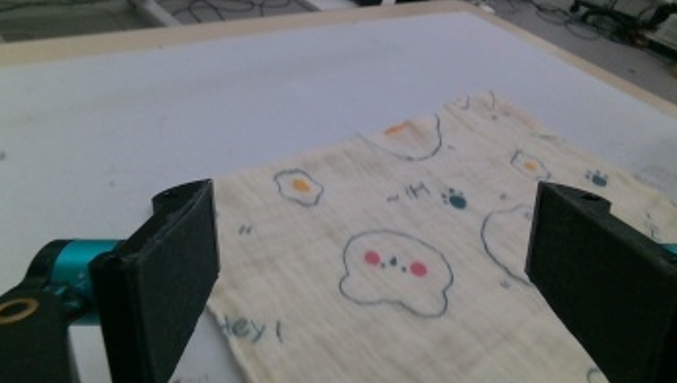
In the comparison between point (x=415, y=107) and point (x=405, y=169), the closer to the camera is point (x=405, y=169).
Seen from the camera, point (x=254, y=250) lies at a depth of 20.1 centimetres.
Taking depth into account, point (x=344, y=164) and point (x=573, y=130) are 21.8 centimetres apart.
